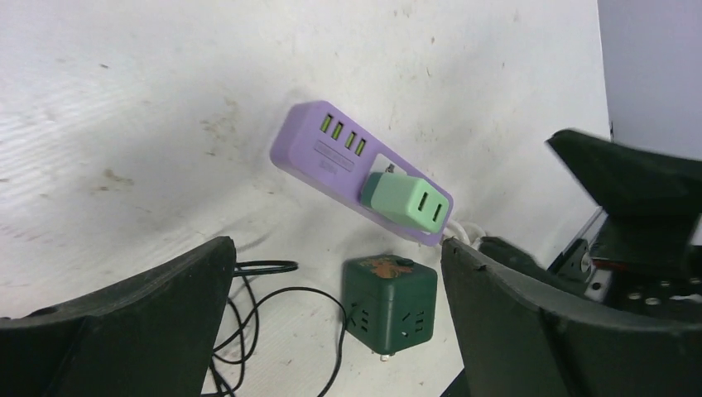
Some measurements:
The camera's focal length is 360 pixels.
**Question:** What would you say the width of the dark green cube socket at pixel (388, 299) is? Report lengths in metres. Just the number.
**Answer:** 0.071

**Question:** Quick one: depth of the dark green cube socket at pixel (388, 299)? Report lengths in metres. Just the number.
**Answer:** 0.252

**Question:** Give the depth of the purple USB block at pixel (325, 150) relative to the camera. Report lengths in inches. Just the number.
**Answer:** 9.2

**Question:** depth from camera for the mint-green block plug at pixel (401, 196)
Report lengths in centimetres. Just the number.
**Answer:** 22.5

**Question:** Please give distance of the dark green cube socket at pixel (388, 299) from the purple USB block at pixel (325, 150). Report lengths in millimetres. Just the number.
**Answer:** 112

